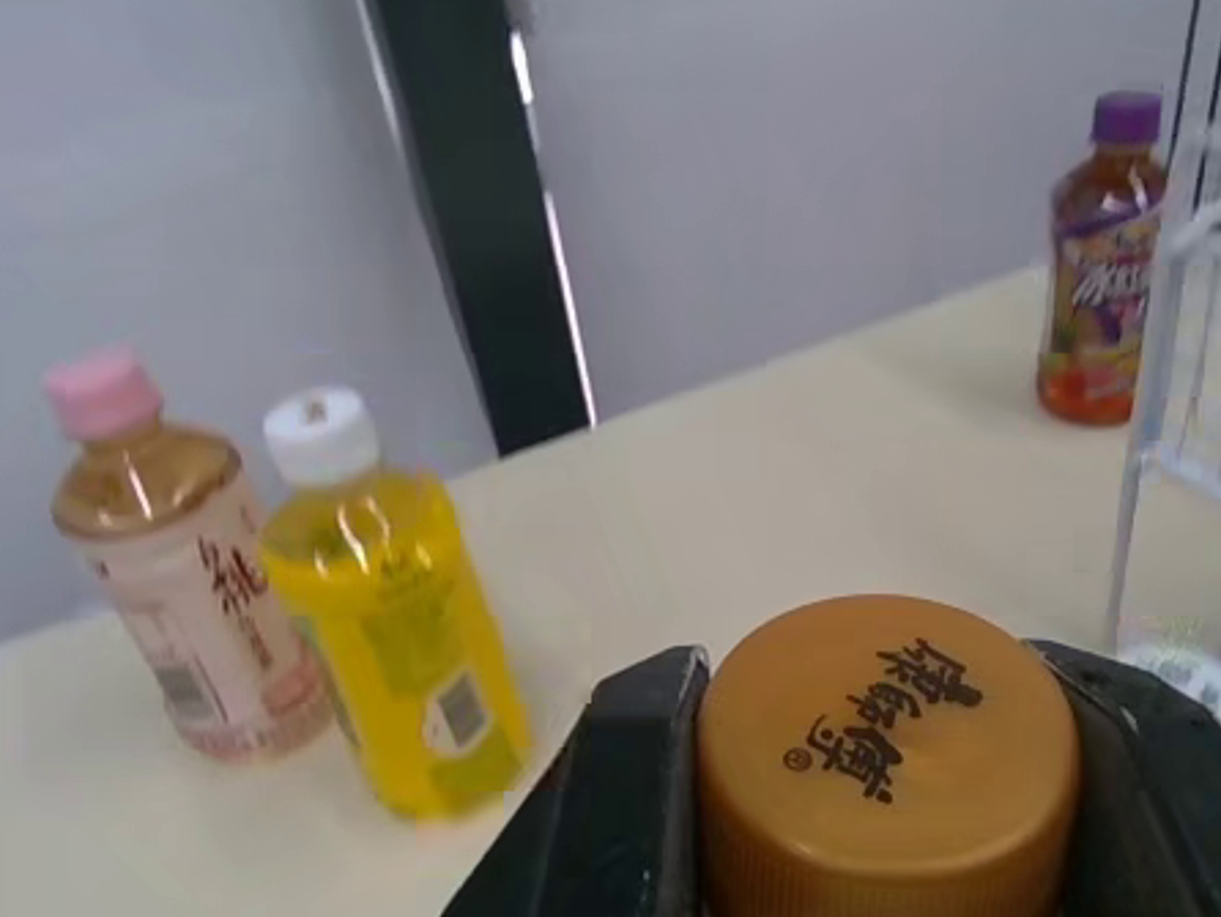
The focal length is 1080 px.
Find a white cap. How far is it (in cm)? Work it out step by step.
Location: (318, 433)
Edges: (273, 454), (371, 421)
Size in the image = sqrt((371 - 273)**2 + (454 - 421)**2) = 103 px
True size ~ 2.9 cm
Depth = focal length * true size / size in the image = 1080 * 2.9 / 103 = 30.4 cm
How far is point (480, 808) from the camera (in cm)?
38.9
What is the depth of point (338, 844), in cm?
38.7
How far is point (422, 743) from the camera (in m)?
0.359
